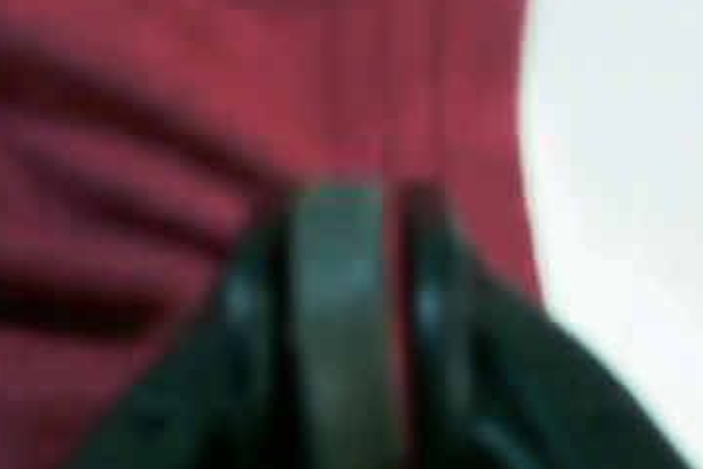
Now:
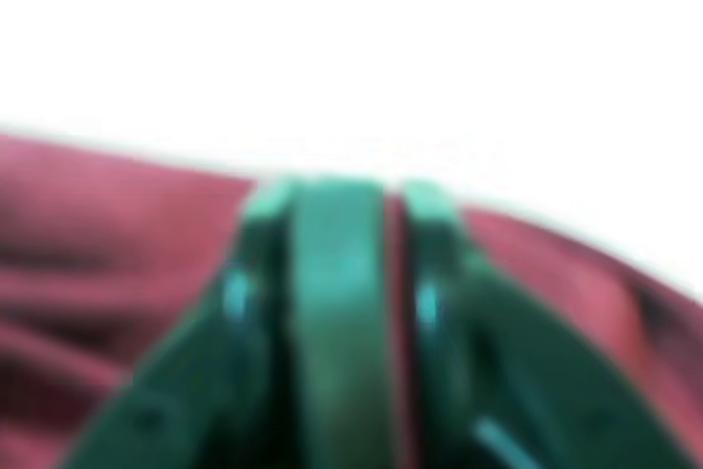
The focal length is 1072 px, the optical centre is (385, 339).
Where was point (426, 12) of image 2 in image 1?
out of view
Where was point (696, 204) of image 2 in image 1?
out of view
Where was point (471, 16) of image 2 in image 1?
out of view
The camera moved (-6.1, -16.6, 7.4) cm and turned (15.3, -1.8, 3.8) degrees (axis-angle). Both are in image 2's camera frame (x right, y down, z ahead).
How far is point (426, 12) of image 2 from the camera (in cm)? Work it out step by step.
Same point in image 1: out of view, so can't triangulate
Estimated depth ≈ 23.3 cm
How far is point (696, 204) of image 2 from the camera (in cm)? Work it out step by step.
Same point in image 1: out of view, so can't triangulate
Estimated depth ≈ 22.3 cm
